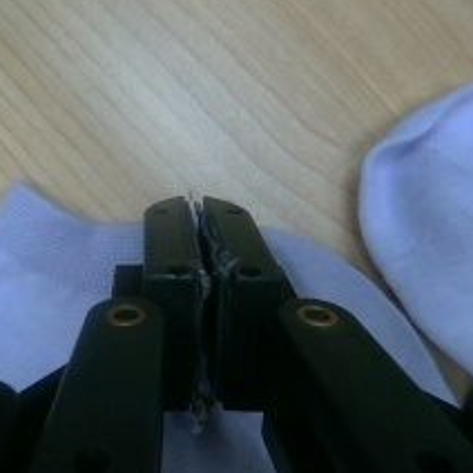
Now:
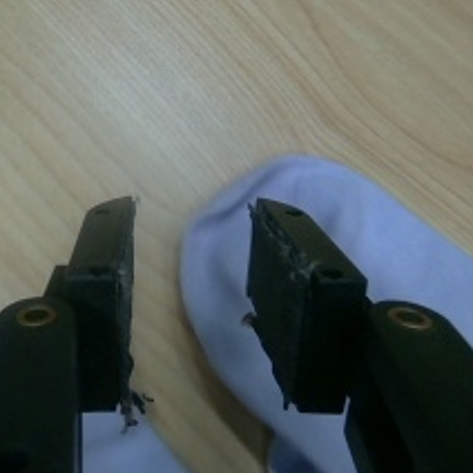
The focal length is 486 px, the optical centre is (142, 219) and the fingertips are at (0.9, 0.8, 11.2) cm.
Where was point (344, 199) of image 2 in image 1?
out of view
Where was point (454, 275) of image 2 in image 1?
out of view
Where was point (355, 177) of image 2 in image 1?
out of view
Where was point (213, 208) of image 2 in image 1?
[391, 141]
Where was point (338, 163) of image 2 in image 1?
out of view
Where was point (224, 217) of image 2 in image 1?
[406, 151]
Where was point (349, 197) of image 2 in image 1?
out of view
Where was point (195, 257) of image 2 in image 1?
[375, 194]
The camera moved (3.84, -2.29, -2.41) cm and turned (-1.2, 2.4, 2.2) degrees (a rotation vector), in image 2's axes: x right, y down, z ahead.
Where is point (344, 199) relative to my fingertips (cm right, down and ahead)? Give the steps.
In image 1: out of view, so can't triangulate
Depth by eye: about 15.5 cm
Right of the camera = (x - centre x) * depth / focal length = (344 - 142) * 15.5 / 486 = 6.4 cm
Down from the camera = (y - centre y) * depth / focal length = (199 - 219) * 15.5 / 486 = -0.6 cm
From the fingertips = (right, down, depth) - fingertips = (6.4, -0.6, 15.5) - (0.9, 0.8, 11.2) = (5.5, -1.4, 4.3) cm
Is that point where the fingertips would close? no
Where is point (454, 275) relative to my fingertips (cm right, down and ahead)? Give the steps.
In image 1: out of view, so can't triangulate
Depth by eye: about 14.9 cm
Right of the camera = (x - centre x) * depth / focal length = (454 - 142) * 14.9 / 486 = 9.6 cm
Down from the camera = (y - centre y) * depth / focal length = (275 - 219) * 14.9 / 486 = 1.7 cm
From the fingertips = (right, down, depth) - fingertips = (9.6, 1.7, 14.9) - (0.9, 0.8, 11.2) = (8.7, 0.9, 3.7) cm
Is that point where the fingertips would close? no
